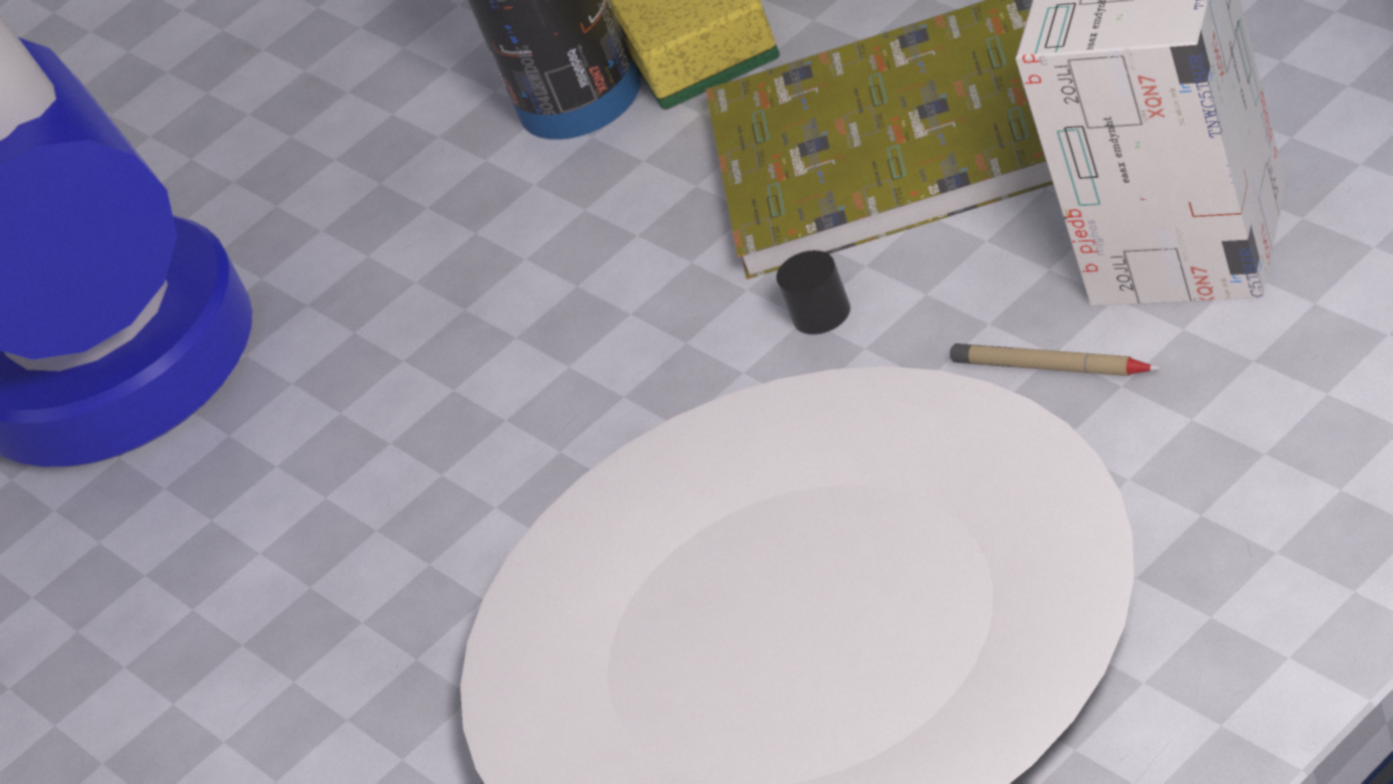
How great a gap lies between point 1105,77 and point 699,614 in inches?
9.99

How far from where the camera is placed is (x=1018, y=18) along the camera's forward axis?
4.858 ft

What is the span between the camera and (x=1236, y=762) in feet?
3.805

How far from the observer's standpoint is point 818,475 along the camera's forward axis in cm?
131.9

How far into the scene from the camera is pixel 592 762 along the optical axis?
123.8cm

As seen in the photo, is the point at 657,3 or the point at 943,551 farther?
the point at 657,3

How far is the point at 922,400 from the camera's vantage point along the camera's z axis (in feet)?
4.335

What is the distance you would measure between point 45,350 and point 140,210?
73 millimetres

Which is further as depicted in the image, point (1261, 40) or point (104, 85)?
point (104, 85)

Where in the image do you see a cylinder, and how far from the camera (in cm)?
(813, 292), 137.4 cm

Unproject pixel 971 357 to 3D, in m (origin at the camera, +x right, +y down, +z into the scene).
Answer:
(0.109, -0.014, 1.342)

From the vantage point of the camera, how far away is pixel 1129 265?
1329 mm

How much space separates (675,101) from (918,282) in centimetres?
19.1

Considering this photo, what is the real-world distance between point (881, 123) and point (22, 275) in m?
0.370

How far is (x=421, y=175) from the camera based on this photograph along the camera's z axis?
155.5cm

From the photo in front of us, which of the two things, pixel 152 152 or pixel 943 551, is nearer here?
pixel 943 551

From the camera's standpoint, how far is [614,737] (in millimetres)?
1250

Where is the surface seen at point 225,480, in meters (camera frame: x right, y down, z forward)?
(-0.200, 0.037, 1.437)

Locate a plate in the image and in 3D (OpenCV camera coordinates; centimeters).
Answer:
[808, 594], at (4.2, 7.6, 127.6)
